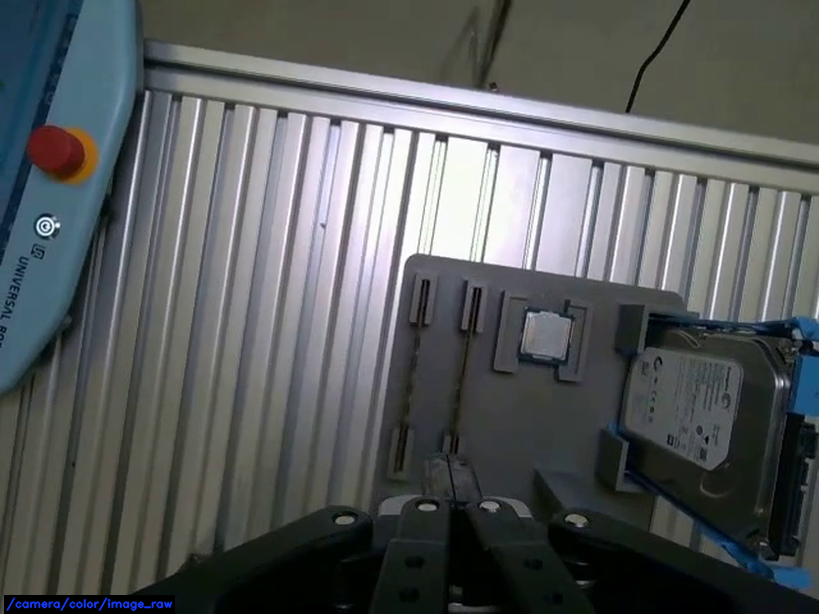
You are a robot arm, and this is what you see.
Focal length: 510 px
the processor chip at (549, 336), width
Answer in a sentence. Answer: The real-world width of the processor chip at (549, 336) is close to 3.5 centimetres.
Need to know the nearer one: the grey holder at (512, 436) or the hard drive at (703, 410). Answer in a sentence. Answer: Comparing the grey holder at (512, 436) with the hard drive at (703, 410), the nearer to the camera is the hard drive.
